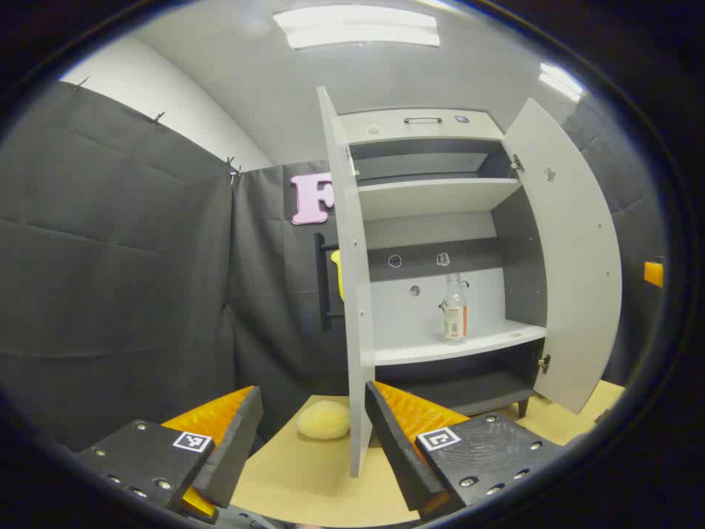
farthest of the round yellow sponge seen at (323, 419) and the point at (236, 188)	the point at (236, 188)
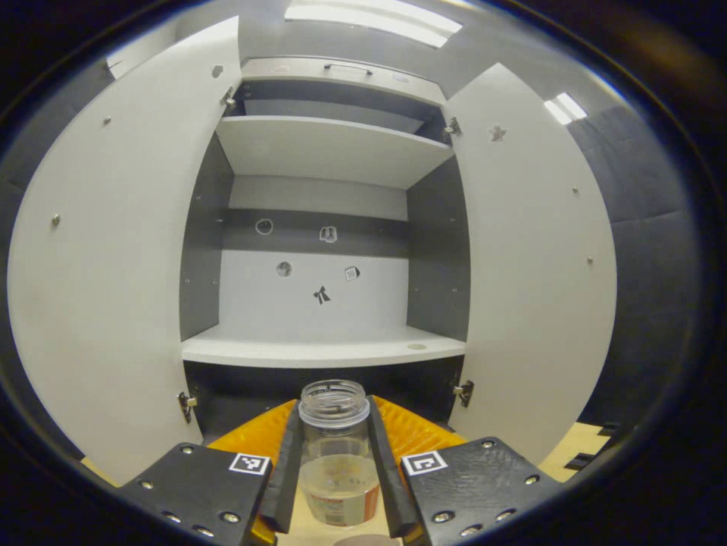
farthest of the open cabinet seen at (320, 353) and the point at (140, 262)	the open cabinet seen at (320, 353)
